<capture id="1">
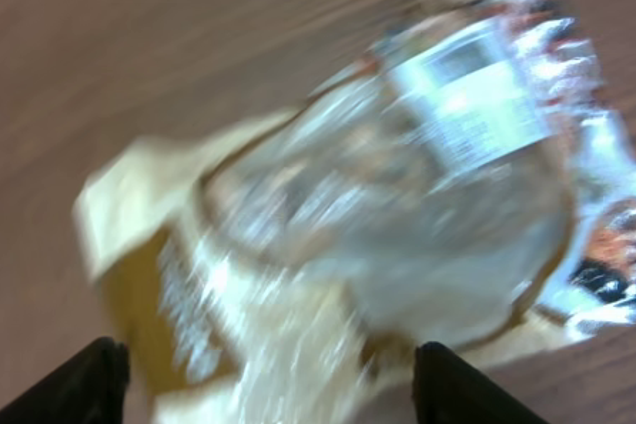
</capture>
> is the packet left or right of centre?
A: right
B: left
A
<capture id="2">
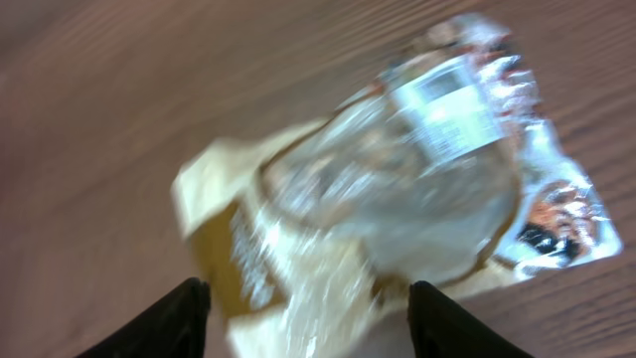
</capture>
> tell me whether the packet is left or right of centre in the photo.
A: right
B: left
A
